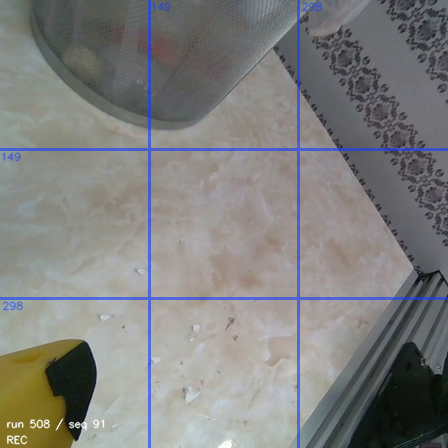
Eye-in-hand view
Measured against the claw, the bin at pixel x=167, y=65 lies left.
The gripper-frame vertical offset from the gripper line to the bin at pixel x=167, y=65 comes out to 5.8 centimeters up.
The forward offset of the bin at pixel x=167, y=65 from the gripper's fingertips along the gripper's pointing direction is 29.0 centimeters.
